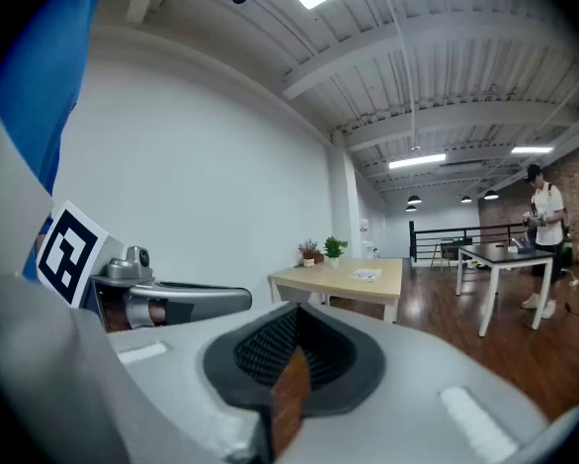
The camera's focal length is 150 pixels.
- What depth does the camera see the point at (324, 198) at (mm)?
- Close to 2190mm.
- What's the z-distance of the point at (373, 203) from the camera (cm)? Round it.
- The camera is 480cm from the point at (373, 203).
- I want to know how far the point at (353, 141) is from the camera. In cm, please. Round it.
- Around 237cm.
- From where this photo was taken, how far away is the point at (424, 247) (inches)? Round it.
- Estimated at 145in.
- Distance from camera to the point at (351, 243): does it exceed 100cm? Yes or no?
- yes
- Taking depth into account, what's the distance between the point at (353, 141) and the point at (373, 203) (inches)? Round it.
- Estimated: 123in.
